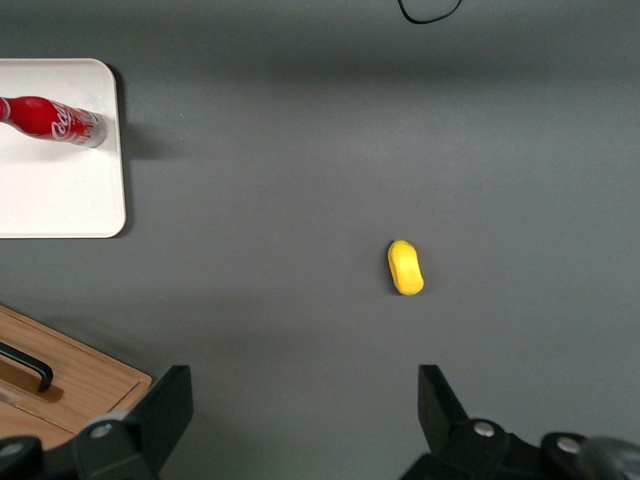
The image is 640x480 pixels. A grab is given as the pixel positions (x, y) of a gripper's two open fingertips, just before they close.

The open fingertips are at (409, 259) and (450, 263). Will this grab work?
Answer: No

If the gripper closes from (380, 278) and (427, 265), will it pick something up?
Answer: Yes

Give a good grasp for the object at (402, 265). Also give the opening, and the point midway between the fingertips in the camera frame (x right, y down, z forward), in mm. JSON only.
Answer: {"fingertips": [[383, 271], [422, 261]], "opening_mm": 61, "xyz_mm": [120, 40, 593]}

